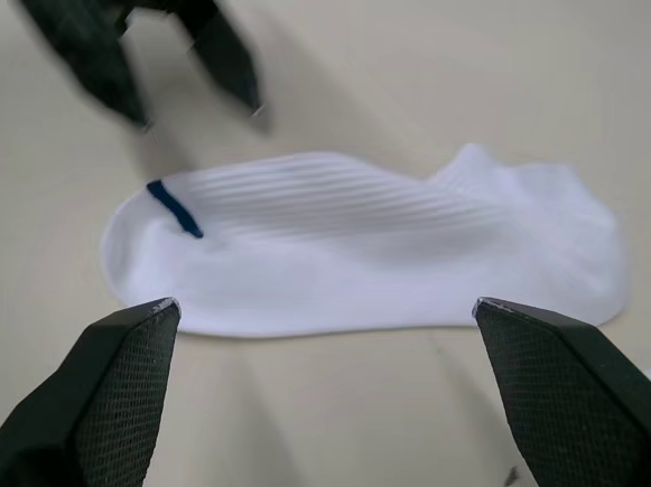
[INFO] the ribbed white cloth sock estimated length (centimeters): 23.7
